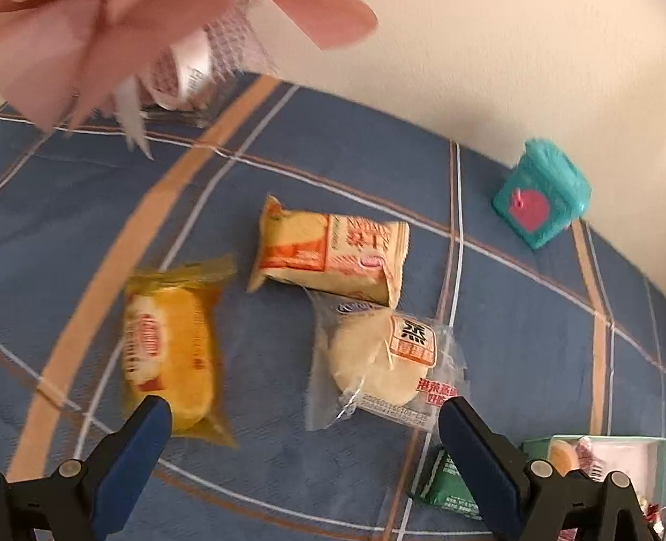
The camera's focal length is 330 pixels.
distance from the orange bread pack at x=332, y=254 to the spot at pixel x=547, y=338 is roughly 8.2 in
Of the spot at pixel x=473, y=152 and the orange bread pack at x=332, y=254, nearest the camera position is the orange bread pack at x=332, y=254.
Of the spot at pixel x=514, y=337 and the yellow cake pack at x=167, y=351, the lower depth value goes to the yellow cake pack at x=167, y=351.
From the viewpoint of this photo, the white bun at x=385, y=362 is 6.2 in away.
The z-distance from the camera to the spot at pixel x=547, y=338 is 9.5 in.
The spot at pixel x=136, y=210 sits 8.2 in from the camera.
